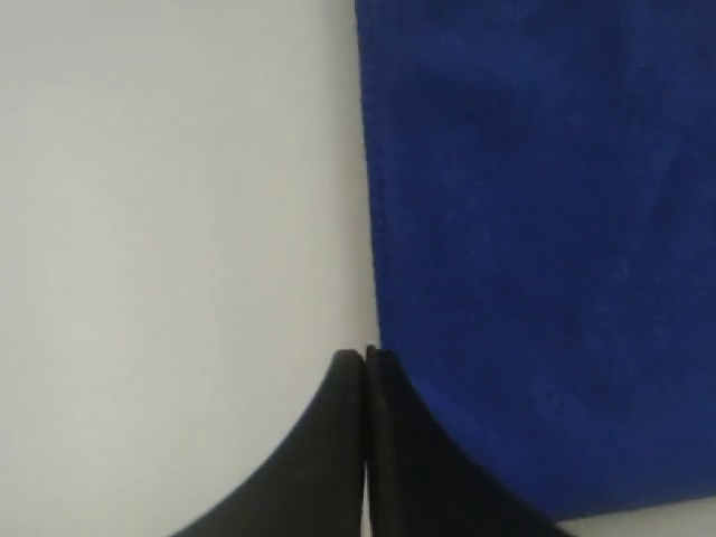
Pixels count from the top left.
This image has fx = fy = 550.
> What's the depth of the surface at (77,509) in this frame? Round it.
18 centimeters.
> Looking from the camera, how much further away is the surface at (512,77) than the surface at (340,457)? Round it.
The surface at (512,77) is farther by 10 centimeters.
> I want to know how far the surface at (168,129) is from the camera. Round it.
17 centimeters, roughly.
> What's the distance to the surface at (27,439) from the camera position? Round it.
About 18 centimeters.
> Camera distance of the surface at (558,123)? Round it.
That's 18 centimeters.
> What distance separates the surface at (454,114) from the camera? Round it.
17 centimeters, roughly.
